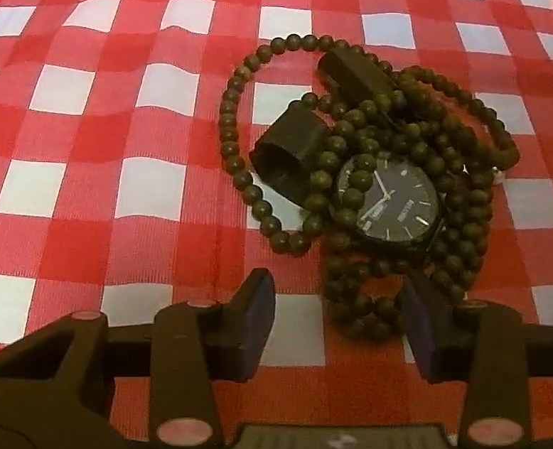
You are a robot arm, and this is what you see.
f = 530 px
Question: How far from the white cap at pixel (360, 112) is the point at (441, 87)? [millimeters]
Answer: I don't see any white cap in this image.

Question: The point at (99, 238) and the point at (504, 300): distance? [millimeters]
Answer: 159 mm.

Question: Kindly provide the distance between the point at (486, 41) and the black watch at pixel (390, 205). [millimeters]
Answer: 145 mm.

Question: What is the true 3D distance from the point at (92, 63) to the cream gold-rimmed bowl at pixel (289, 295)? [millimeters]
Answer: This image doesn't seem to have a cream gold-rimmed bowl in it.

Question: Locate a red-and-white checked cloth and estimate the distance from the camera (millimeters).
Answer: (71, 100), 233 mm

